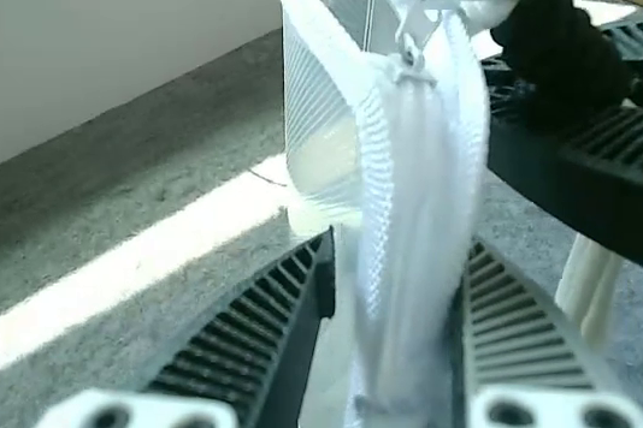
the black coiled wrap longest dimension: 30 millimetres
the black coiled wrap camera range: 113 millimetres
